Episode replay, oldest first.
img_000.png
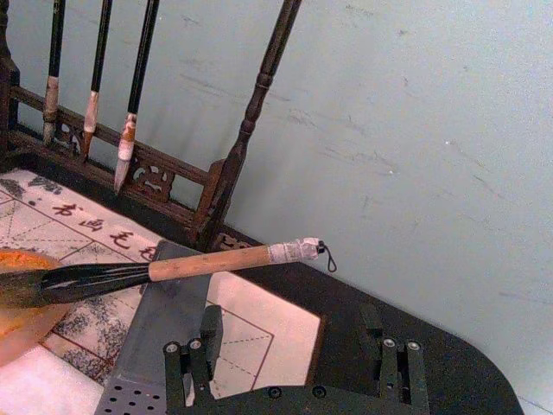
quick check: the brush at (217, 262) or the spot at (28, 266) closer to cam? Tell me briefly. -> It's the brush at (217, 262).
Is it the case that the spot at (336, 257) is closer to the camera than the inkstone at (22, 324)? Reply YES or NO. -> NO
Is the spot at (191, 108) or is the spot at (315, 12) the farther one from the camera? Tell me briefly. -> That's the spot at (191, 108).
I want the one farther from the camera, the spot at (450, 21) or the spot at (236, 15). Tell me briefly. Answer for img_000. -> The farther one is the spot at (236, 15).
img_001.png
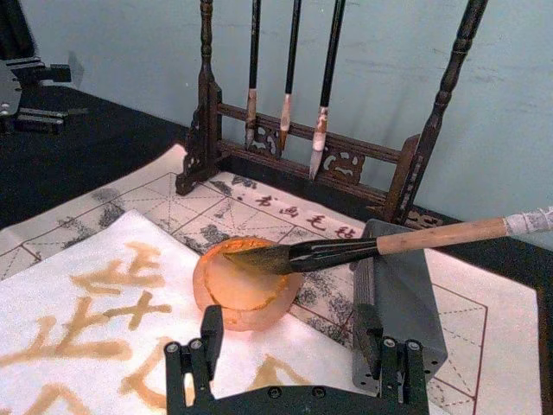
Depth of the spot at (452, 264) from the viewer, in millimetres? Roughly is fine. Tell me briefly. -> The spot at (452, 264) sits about 353 millimetres away.
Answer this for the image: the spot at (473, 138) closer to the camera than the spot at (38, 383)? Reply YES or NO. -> NO
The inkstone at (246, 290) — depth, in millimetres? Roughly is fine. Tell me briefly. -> Maybe 291 millimetres.
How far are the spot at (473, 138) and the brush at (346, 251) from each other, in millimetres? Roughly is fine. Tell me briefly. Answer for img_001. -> Looks like 245 millimetres.
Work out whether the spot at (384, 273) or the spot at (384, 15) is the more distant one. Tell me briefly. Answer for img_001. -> The spot at (384, 15) sits farther back.
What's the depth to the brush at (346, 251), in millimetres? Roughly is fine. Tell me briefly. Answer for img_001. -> It's 259 millimetres away.
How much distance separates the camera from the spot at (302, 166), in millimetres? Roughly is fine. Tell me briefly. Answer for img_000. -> The spot at (302, 166) sits about 411 millimetres away.
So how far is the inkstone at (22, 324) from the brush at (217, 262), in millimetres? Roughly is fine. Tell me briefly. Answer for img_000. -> Around 140 millimetres, point to point.
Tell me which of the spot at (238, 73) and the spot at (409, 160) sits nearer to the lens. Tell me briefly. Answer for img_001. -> The spot at (409, 160) is closer to the camera.
